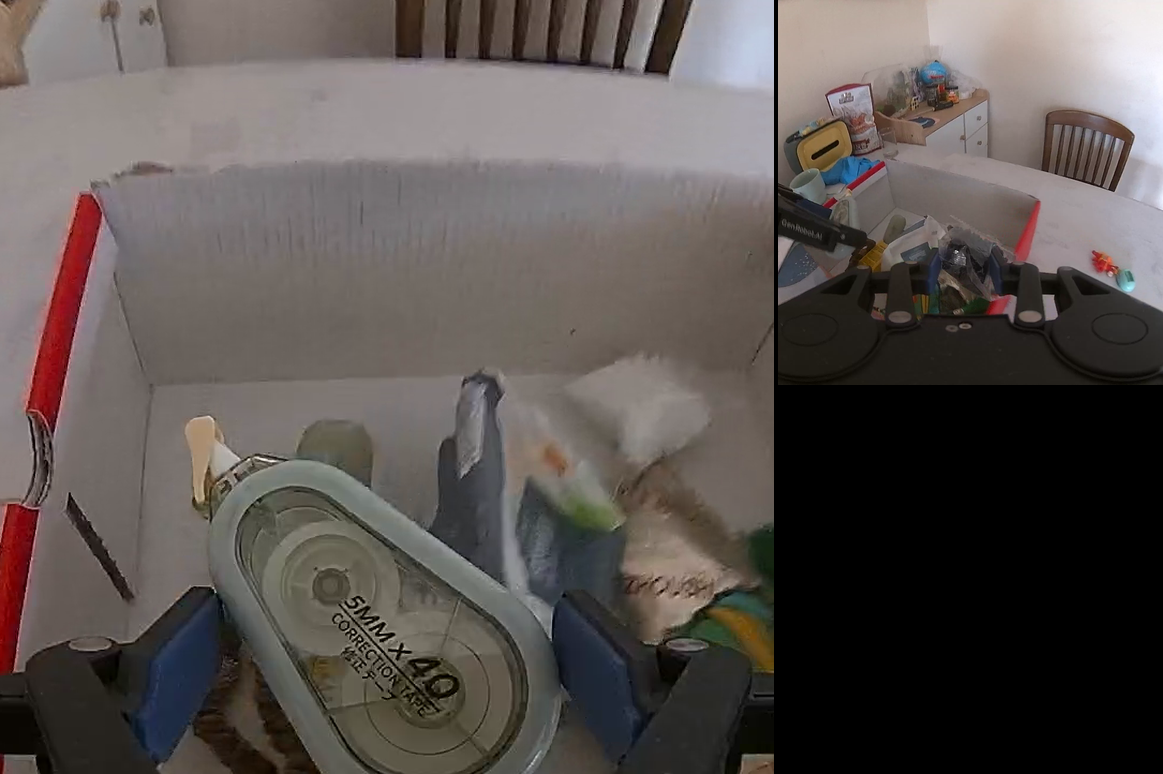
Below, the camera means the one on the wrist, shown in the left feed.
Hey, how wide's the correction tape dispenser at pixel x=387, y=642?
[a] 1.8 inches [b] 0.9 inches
a

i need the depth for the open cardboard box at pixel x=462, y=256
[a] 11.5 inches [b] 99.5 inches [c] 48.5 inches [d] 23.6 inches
a

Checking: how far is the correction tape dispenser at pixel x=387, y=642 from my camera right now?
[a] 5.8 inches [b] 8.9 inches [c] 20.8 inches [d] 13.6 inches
a

